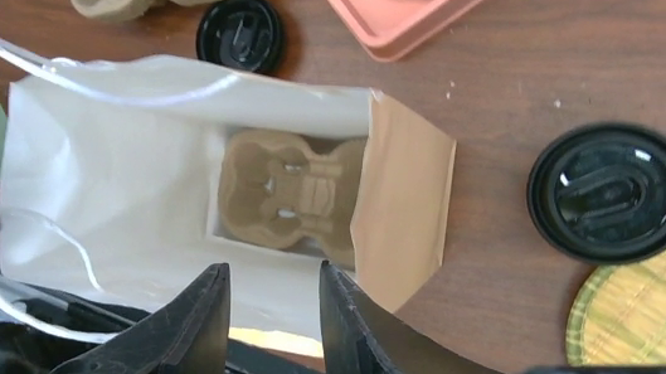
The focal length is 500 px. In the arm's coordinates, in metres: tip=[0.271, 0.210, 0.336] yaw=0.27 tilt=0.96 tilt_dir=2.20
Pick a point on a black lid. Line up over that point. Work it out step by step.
Black lid: at (598, 189)
Going straight down, the gripper lands at: (438, 228)
Error right in the image ~ 0.109 m
Error up in the image ~ 0.029 m
Image right, in the arm's axes = (cos(yaw), sin(yaw)) = (cos(0.27), sin(0.27)) = (0.964, 0.267)
Image up, in the arm's axes = (-sin(yaw), cos(yaw)) = (-0.267, 0.964)
Move = error right * image right + error up * image up = 0.109 * (0.964, 0.267) + 0.029 * (-0.267, 0.964) = (0.097, 0.057) m
New position = tip + move = (0.271, 0.210) + (0.097, 0.057) = (0.368, 0.267) m
Length of the move = sqrt(0.097**2 + 0.057**2) = 0.113 m
Lined up before moving (within 0.02 m)? 0.113 >= 0.02, so no
